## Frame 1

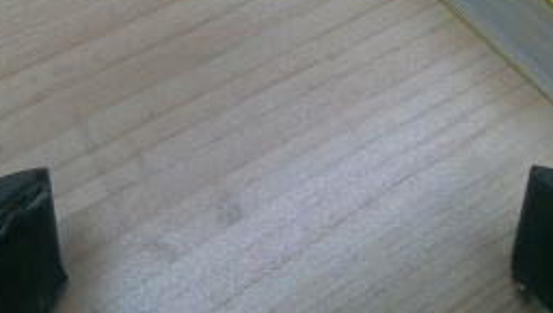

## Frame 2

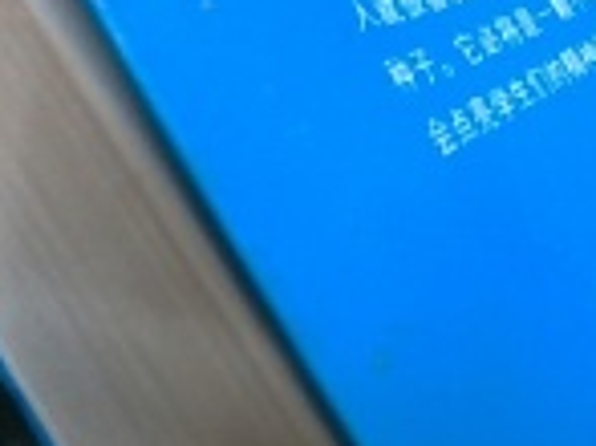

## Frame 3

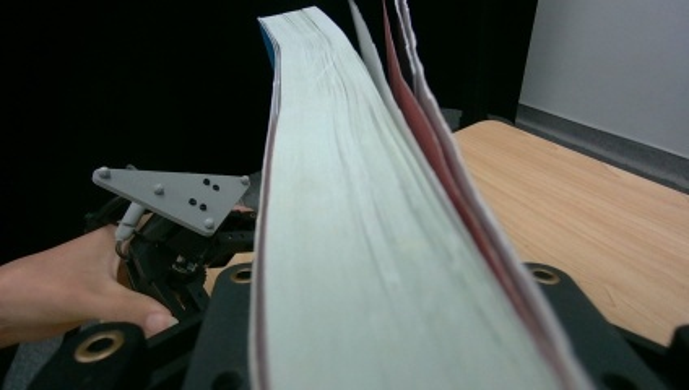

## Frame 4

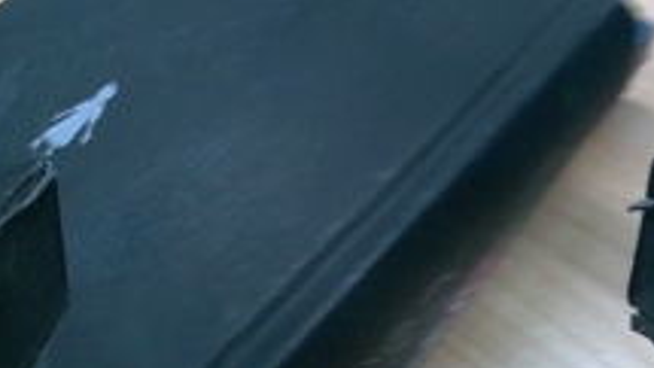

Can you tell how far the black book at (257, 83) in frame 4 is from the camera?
About 167 mm.
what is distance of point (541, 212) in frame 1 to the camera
About 83 mm.
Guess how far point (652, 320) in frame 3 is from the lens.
About 276 mm.
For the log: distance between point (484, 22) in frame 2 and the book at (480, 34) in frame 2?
About 2 mm.
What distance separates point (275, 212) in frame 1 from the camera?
About 103 mm.
